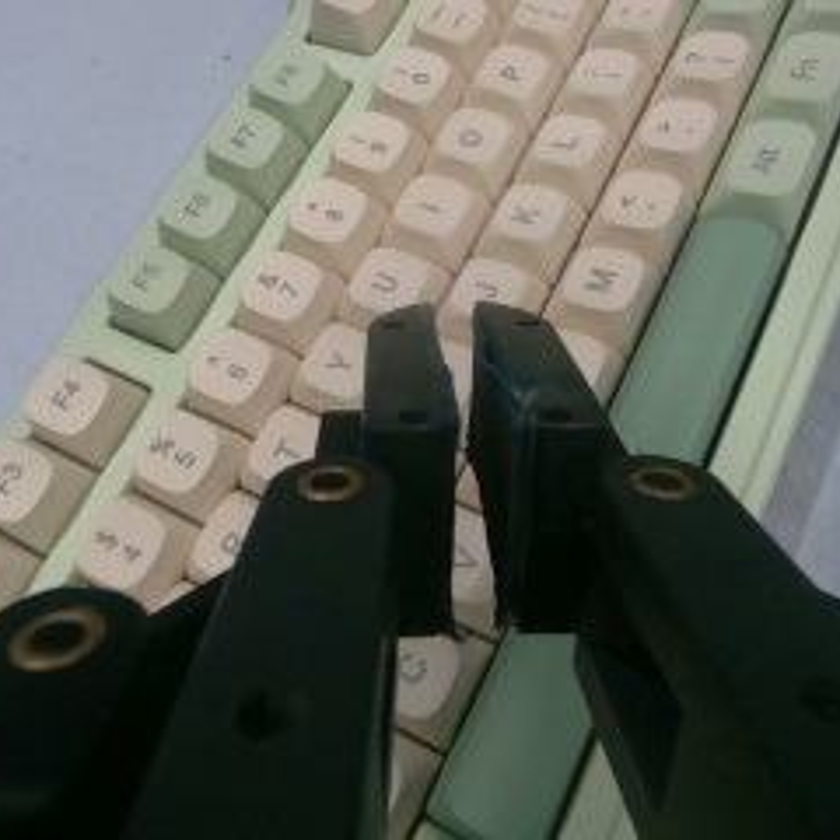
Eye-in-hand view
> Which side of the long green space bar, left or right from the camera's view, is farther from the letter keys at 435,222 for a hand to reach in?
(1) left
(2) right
2
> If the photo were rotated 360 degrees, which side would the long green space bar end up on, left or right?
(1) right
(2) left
1
